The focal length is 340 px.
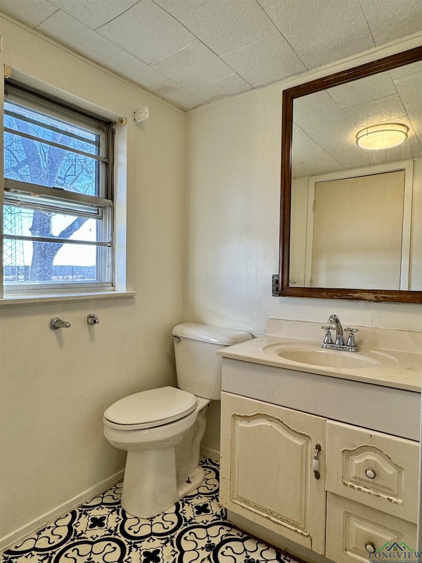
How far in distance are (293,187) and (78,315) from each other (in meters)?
1.24

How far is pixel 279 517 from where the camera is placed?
1315 millimetres

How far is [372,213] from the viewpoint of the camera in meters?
1.53

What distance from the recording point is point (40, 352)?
4.83 feet

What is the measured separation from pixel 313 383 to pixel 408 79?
1.32m

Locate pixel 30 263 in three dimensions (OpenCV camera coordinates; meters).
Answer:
(-0.81, -0.08, 1.51)

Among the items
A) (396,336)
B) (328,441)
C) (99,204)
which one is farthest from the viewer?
(99,204)

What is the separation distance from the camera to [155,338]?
2016mm

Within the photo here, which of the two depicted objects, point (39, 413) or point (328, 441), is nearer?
point (328, 441)

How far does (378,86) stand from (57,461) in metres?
2.21

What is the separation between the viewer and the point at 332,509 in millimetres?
1192

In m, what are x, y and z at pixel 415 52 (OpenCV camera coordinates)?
(0.84, -0.94, 1.39)

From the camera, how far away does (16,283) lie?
1464 millimetres

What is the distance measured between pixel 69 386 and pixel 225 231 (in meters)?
1.16

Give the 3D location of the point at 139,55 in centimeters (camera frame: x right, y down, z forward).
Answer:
(-33, -105, 157)

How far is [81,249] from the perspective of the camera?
172 cm

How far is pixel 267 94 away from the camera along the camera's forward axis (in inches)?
71.0

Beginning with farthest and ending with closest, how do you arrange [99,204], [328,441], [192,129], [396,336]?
[192,129] > [99,204] > [396,336] > [328,441]

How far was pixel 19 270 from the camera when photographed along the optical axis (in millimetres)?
1479

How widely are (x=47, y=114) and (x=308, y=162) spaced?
1.26 meters

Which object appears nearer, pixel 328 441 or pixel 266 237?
pixel 328 441

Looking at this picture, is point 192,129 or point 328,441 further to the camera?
point 192,129

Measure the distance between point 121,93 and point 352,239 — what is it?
139 cm
